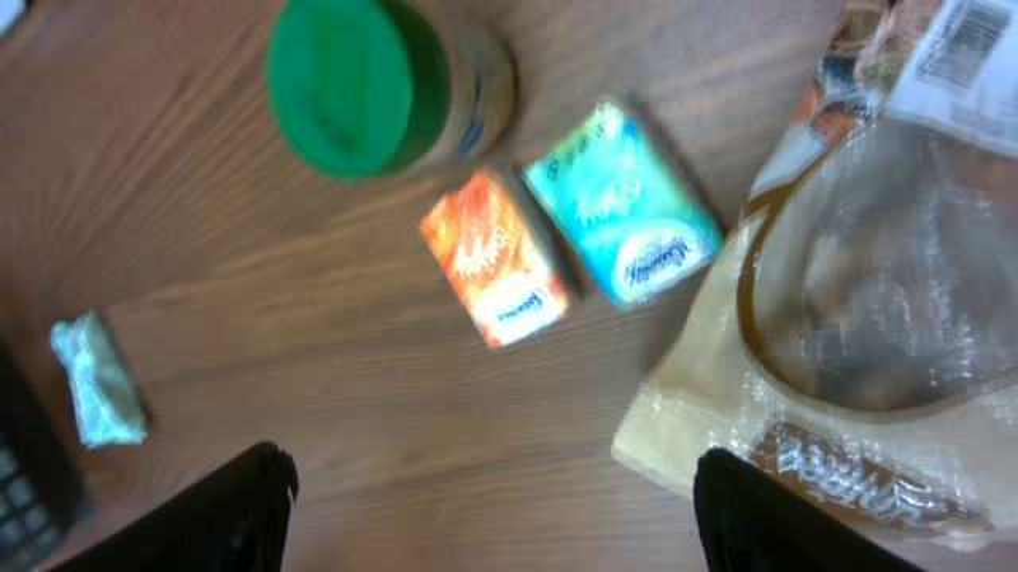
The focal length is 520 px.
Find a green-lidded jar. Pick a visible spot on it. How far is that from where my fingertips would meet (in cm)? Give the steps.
Where the fingertips would meet: at (503, 473), depth ≈ 9.5 cm
Green-lidded jar: at (393, 80), depth ≈ 16.9 cm
Ahead = object depth - fingertip depth = 16.9 - 9.5 = 7.4 cm
Right of the fingertips ≈ -3.6 cm
Down from the fingertips ≈ -10.2 cm
Distance = sqrt(ahead^2 + right^2 + down^2) = sqrt(7.4^2 + (-3.6)^2 + (-10.2)^2) = 13.1 cm
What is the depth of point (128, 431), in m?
0.47
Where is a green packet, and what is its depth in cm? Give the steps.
Pixel: (610, 189)
Opposite edges: (570, 136), (677, 282)
Size in the image = sqrt((677 - 570)^2 + (282 - 136)^2) = 181 px
Actual size ≈ 7.2 cm
Distance from the camera = focal length * actual size / size in the image = 520 * 7.2 / 181 = 20.7 cm
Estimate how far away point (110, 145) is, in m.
0.39
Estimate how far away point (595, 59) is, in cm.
21.8
